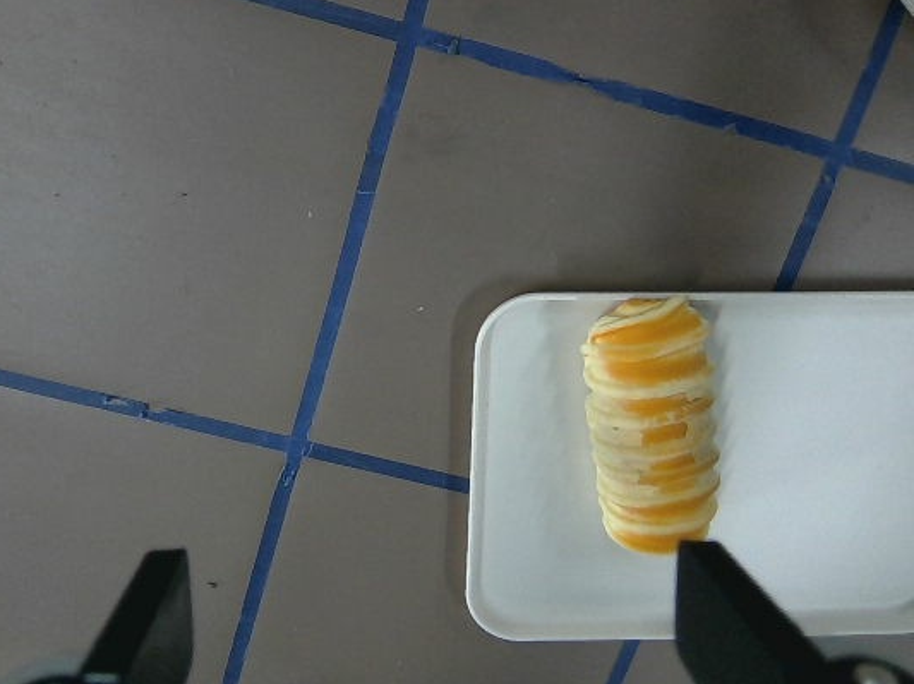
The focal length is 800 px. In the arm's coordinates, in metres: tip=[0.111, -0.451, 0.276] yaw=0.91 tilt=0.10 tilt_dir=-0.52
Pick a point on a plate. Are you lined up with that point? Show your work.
Plate: pixel (813, 367)
Going straight down, the gripper lands at: (384, 275)
Gap right in the image ~ 0.240 m
Gap up in the image ~ -0.060 m
Image right, in the arm's axes = (cos(yaw), sin(yaw)) = (cos(0.91), sin(0.91)) = (0.614, 0.790)
Image up, in the arm's axes = (-sin(yaw), cos(yaw)) = (-0.790, 0.614)
Move = gap right * image right + gap up * image up = 0.240 * (0.614, 0.790) + (-0.060) * (-0.790, 0.614) = (0.195, 0.153) m
New position = tip + move = (0.111, -0.451) + (0.195, 0.153) = (0.306, -0.298) m
Distance to move = sqrt(0.195**2 + 0.153**2) = 0.248 m
Lined up (within 0.02 m)? 0.248 >= 0.02, so no
